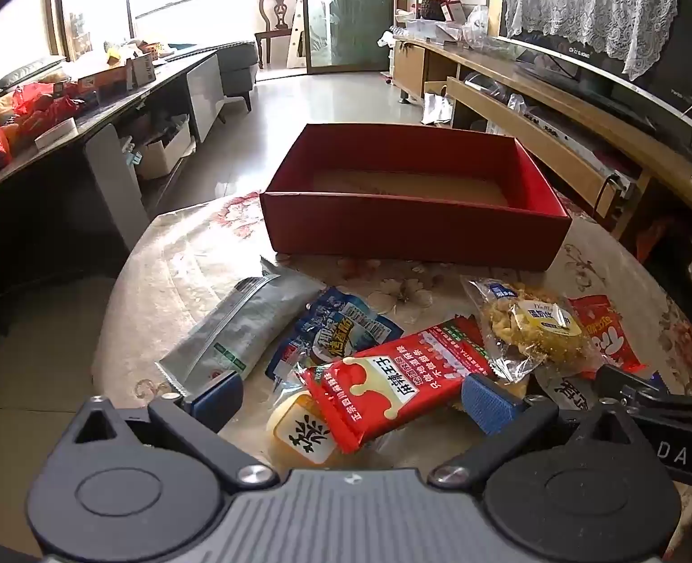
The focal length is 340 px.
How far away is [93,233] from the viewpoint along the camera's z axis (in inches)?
18.63

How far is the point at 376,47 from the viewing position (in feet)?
7.57

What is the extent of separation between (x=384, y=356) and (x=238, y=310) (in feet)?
0.40

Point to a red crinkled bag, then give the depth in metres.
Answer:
(606, 331), 0.227 metres

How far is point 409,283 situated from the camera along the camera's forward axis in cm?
29.6

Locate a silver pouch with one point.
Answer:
(242, 326)

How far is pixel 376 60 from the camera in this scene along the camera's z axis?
2386mm

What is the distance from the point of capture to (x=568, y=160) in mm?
463

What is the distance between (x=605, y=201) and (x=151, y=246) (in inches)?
25.02

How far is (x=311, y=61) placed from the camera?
229.0cm

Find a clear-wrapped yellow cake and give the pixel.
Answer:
(534, 331)

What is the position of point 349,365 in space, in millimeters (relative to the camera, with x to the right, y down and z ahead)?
(2, 49, 192)

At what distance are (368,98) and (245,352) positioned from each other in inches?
72.60

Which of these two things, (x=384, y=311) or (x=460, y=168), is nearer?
(x=384, y=311)

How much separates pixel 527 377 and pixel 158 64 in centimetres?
174.3

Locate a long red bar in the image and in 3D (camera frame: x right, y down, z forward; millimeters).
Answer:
(407,371), at (37, 53, 191)

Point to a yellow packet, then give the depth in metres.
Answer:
[300,429], 0.169 metres

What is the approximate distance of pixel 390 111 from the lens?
1521mm

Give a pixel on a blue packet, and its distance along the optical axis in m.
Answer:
(336, 331), 0.240 m

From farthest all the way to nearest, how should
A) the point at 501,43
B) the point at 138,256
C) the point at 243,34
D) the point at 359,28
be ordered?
the point at 243,34 → the point at 359,28 → the point at 501,43 → the point at 138,256

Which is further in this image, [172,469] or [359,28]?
[359,28]

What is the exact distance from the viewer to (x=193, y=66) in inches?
35.93

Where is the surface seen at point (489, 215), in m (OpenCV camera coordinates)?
(0.122, -0.057, 0.263)
